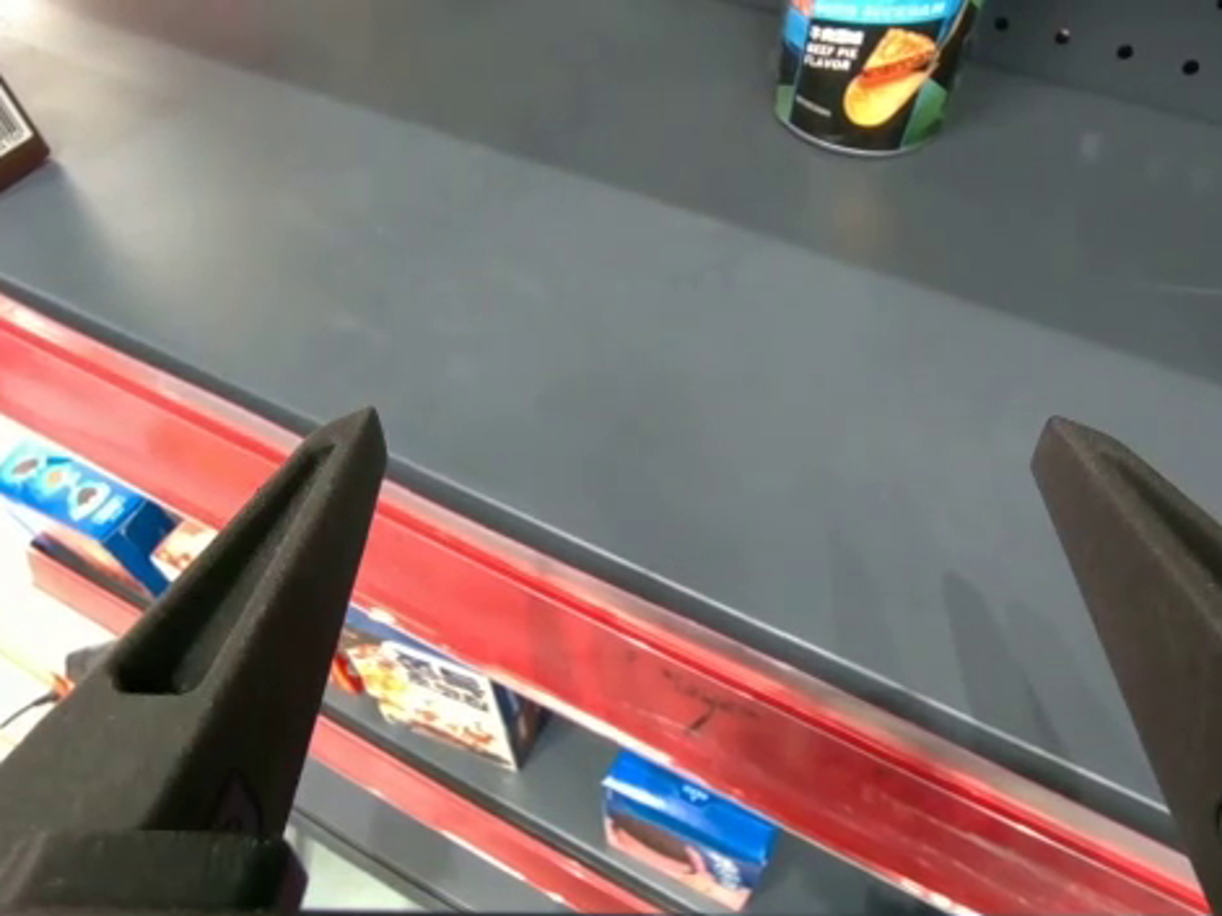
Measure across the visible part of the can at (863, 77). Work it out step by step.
Real size: about 6.7 cm
Edge pixels: (779, 77), (953, 77)
Apparent size = 953 - 779 = 174 px
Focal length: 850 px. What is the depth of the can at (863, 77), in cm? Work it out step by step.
Distance from the camera = focal length * real size / apparent size = 850 * 6.7 / 174 = 32.7 cm
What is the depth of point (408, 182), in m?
0.325
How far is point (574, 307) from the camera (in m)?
0.290
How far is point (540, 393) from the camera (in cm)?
26.8
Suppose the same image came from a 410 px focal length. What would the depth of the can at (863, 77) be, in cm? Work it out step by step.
Distance from the camera = focal length * real size / apparent size = 410 * 6.7 / 174 = 15.8 cm
